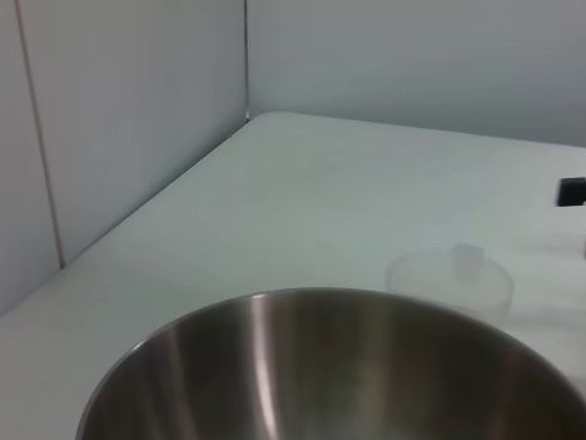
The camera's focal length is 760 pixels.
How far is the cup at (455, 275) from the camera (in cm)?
56.8
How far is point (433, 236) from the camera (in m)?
0.636
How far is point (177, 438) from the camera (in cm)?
40.0
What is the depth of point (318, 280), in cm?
58.6
